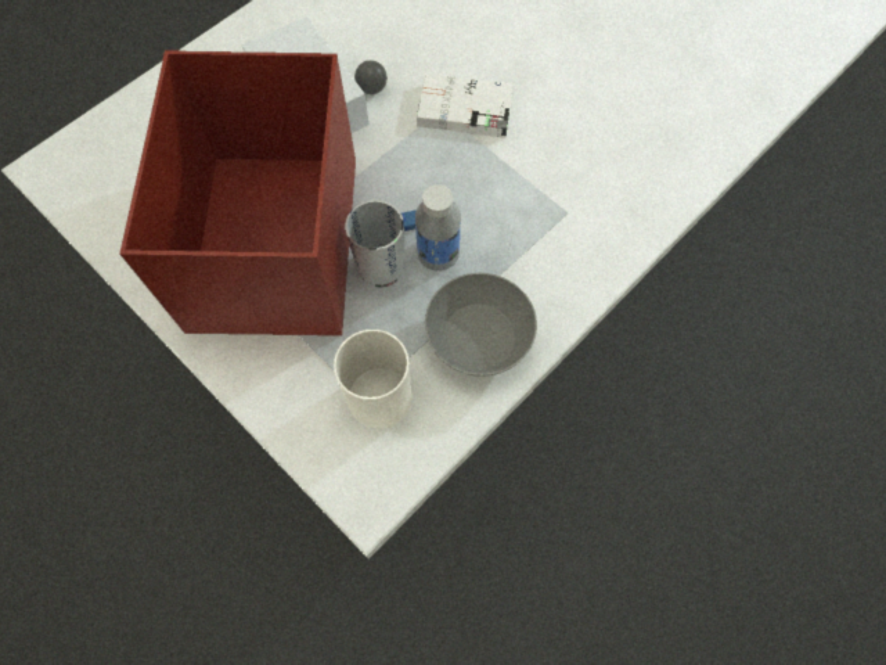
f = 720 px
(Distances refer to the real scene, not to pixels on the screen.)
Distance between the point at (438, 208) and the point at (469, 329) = 13 cm
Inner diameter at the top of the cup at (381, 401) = 6 cm
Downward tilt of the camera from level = 66 degrees
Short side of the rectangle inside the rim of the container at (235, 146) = 16 cm
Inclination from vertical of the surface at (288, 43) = 90 degrees
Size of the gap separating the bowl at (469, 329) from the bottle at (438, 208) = 3 cm
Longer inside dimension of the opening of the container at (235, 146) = 22 cm
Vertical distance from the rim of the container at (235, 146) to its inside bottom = 16 cm
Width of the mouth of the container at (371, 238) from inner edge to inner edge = 5 cm
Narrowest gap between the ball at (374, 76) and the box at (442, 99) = 4 cm
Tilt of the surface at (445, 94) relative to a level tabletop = 0 degrees
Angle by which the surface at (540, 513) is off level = 0 degrees
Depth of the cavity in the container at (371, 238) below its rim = 8 cm
